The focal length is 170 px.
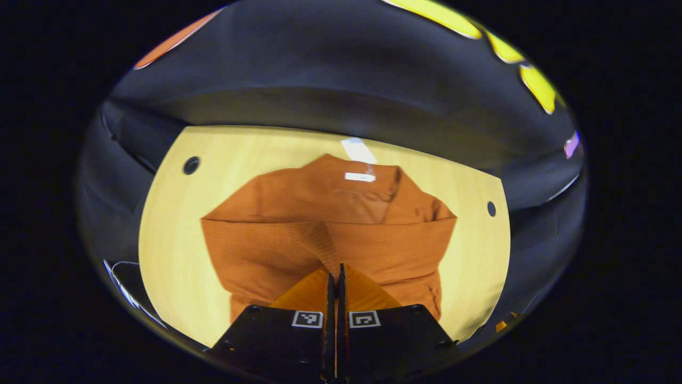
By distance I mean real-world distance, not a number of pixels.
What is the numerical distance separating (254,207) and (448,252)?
295 mm

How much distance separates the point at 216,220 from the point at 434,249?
0.982 feet

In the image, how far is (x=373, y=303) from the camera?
7.9 centimetres

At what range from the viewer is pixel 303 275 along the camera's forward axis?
0.522ft

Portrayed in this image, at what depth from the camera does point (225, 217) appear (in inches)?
6.85

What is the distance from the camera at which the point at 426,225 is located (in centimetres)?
21.4

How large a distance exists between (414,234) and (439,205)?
0.078 m

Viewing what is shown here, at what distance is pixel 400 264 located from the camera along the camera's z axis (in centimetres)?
18.8

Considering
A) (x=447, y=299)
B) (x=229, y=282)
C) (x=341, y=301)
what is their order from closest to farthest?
(x=341, y=301) → (x=229, y=282) → (x=447, y=299)

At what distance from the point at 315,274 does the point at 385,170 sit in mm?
179

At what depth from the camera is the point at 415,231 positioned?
0.207 meters

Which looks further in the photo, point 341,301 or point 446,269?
point 446,269

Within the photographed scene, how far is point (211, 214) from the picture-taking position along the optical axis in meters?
0.172

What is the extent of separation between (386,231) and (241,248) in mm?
172

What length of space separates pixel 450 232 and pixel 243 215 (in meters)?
0.299

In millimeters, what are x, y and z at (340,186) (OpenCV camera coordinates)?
(1, -14, 212)

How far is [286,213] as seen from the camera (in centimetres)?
18.9

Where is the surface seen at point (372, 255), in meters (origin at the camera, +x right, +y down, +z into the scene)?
(0.038, 0.078, 0.184)

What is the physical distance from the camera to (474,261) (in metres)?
0.230

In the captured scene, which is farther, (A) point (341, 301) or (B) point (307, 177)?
(B) point (307, 177)

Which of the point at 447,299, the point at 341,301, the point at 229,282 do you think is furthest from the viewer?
the point at 447,299

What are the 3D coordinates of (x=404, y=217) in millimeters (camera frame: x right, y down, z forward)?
(86, 31, 215)

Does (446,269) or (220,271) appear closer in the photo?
(220,271)
